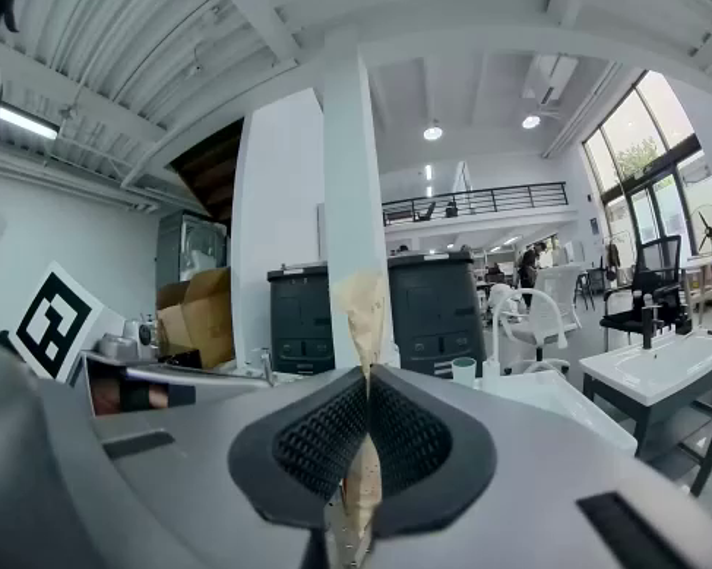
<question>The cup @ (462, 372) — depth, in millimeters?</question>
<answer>approx. 645 millimeters</answer>
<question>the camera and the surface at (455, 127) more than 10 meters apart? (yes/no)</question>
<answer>no</answer>
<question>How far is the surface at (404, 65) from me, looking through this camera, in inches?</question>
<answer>approx. 126.4 inches</answer>
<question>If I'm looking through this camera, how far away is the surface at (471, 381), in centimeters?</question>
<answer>approx. 64.4 centimeters</answer>
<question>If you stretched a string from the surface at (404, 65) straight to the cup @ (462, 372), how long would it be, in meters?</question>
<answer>approx. 5.433 meters</answer>
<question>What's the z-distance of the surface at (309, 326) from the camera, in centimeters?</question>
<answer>approx. 127.8 centimeters</answer>
